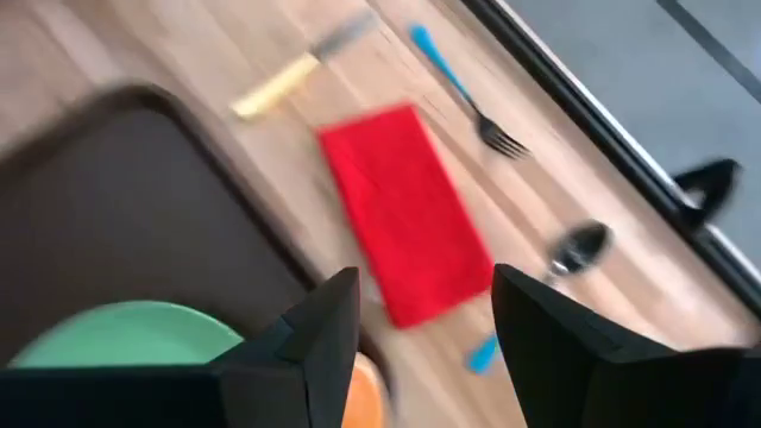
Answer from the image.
Does the TCP fall short of the fork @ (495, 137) after 83cm along its heading? True or false?
=> False.
Estimate how much forward motion is left before the fingertips draw even with the spoon. I need it in cm.
=> 26.6cm.
In image terms, is the fork left of the end effector? True or false?
=> False.
my fingertips and the napkin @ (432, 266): how far apart? I need it in cm.
=> 28.8cm.
Could you work out how far sideways the hand must move to line up with the spoon? I need it in cm.
=> Right: 18.4cm.
